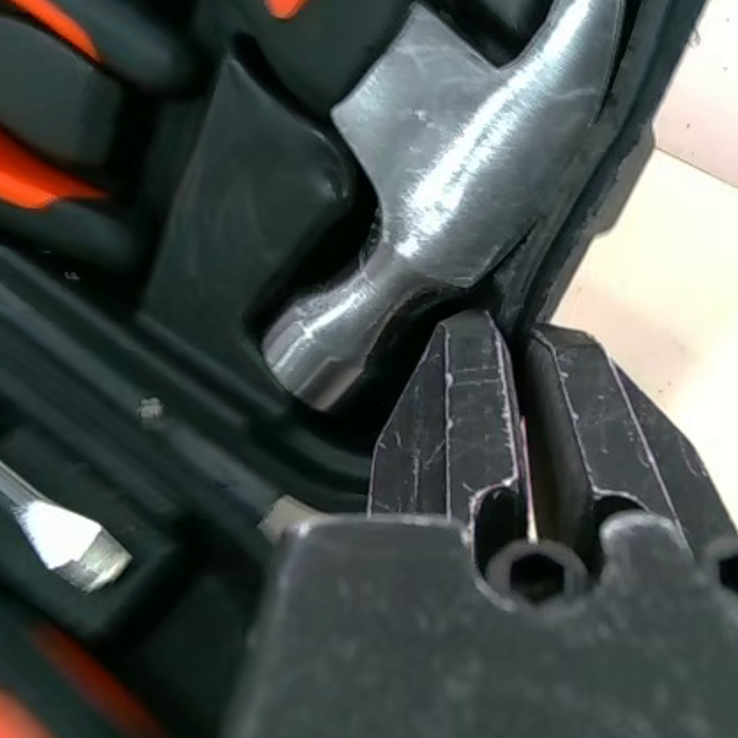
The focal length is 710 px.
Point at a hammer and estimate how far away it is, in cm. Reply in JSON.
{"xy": [451, 182], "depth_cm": 9.8}
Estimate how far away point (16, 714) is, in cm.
10.9
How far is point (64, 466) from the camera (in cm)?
13.0
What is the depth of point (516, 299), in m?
0.107
